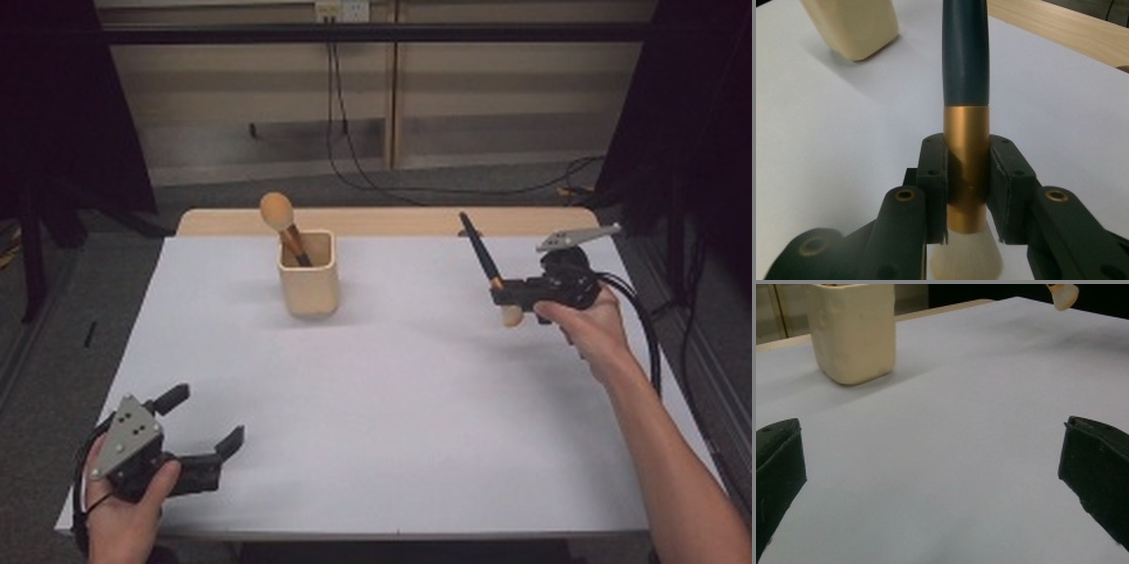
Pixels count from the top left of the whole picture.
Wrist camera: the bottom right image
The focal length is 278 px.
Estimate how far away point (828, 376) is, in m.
0.34
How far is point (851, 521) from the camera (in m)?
0.18
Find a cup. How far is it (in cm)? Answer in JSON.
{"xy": [852, 326], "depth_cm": 27.9}
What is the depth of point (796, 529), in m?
0.17
